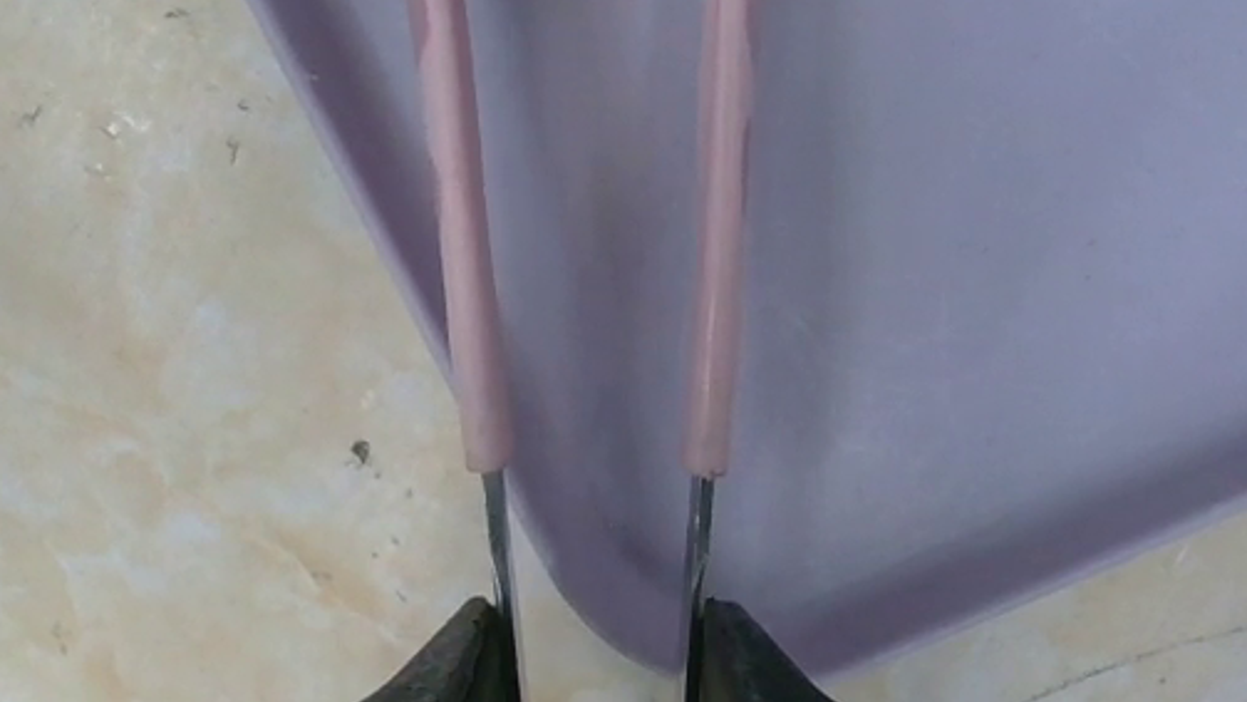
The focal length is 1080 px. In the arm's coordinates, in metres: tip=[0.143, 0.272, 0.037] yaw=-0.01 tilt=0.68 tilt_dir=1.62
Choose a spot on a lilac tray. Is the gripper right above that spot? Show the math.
Lilac tray: at (1225, 130)
Going straight down, the gripper lands at: (619, 570)
Error right in the image ≈ 0.087 m
Error up in the image ≈ 0.069 m
Image right, in the arm's axes = (cos(yaw), sin(yaw)) = (cos(-0.01), sin(-0.01)) = (1.000, -0.010)
Image up, in the arm's axes = (-sin(yaw), cos(yaw)) = (0.010, 1.000)
Move = error right · image right + error up · image up = 0.087 · (1.000, -0.010) + 0.069 · (0.010, 1.000) = (0.088, 0.068) m
New position = tip + move = (0.143, 0.272) + (0.088, 0.068) = (0.231, 0.340) m
Length of the move = √(0.088² + 0.068²) = 0.111 m
Lined up (within 0.02 m)? 0.111 ≥ 0.02, so no
